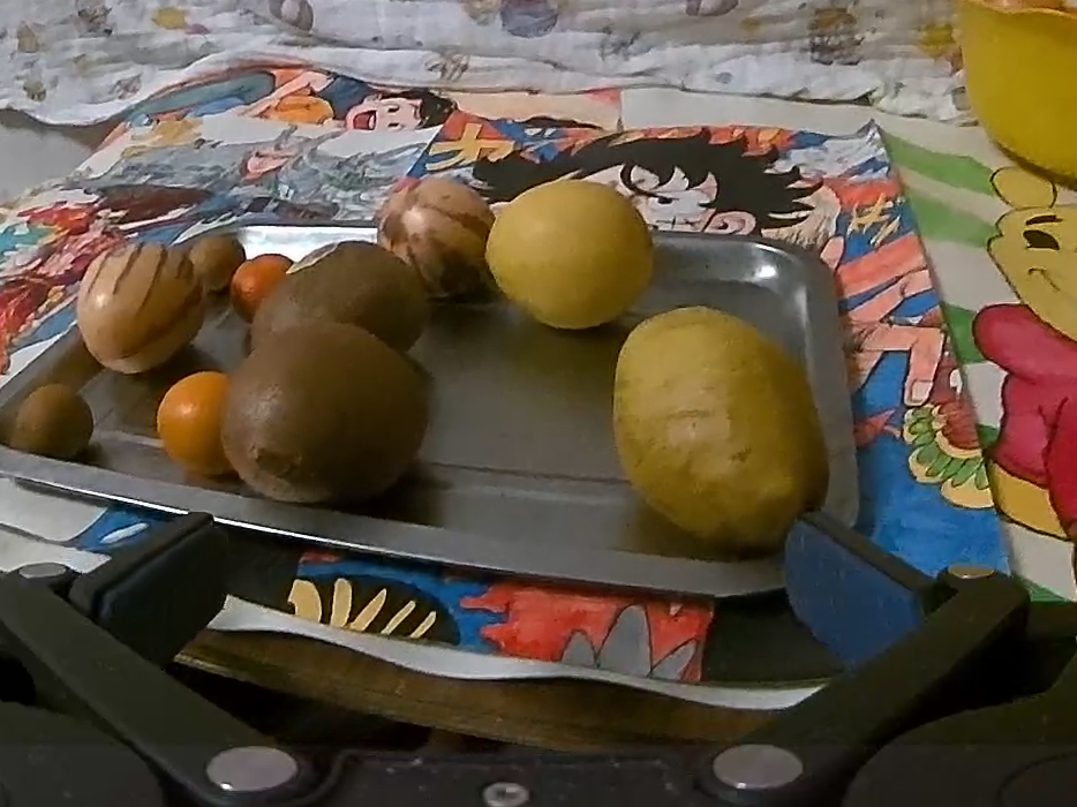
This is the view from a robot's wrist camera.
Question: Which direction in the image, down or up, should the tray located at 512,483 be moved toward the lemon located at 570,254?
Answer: up

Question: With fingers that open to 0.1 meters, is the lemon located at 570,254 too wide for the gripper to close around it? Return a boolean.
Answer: False

